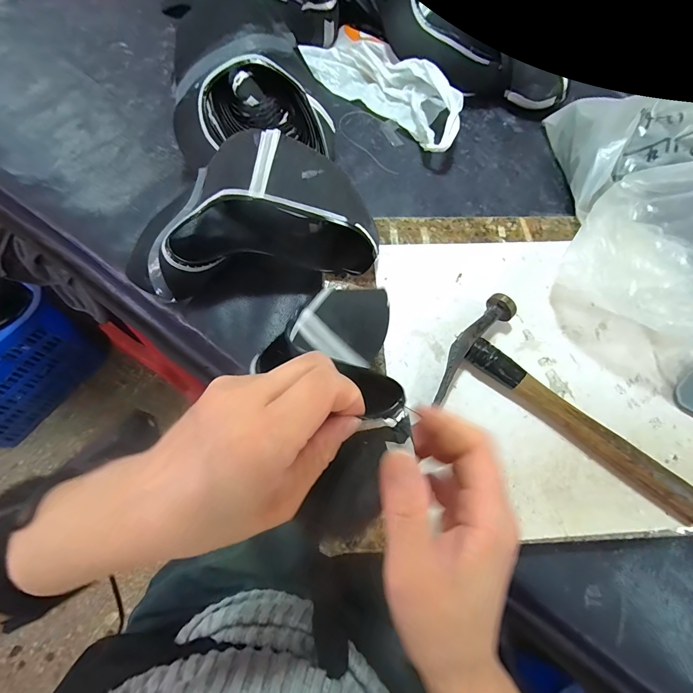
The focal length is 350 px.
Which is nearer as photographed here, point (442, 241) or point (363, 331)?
point (363, 331)

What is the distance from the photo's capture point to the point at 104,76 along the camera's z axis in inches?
20.41

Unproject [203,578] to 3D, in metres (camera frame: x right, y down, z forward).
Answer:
(-0.151, 0.245, 0.371)

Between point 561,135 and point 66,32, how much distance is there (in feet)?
2.549

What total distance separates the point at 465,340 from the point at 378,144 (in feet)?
1.026

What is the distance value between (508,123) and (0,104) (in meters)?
0.710

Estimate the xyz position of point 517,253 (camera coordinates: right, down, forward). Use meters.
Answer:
(0.188, -0.102, 0.387)

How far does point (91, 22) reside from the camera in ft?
1.895

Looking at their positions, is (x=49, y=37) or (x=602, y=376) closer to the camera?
(x=602, y=376)

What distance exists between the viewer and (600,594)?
27.5 cm

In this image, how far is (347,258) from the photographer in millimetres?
364

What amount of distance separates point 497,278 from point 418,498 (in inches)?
11.24

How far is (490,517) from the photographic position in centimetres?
16.1

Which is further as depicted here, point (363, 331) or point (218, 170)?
point (218, 170)

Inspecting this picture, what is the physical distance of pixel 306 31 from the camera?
20.08 inches

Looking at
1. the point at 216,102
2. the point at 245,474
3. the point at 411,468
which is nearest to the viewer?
the point at 245,474

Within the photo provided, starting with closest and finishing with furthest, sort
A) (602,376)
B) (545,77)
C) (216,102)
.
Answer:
1. (602,376)
2. (216,102)
3. (545,77)

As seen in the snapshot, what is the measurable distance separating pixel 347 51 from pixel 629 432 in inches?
23.03

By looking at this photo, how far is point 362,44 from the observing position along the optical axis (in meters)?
0.486

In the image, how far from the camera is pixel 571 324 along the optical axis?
0.352m

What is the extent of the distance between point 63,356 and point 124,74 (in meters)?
0.746

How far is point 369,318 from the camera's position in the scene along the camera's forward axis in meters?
0.277

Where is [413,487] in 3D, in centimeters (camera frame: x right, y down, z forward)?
(3.0, 6.4, 15.8)
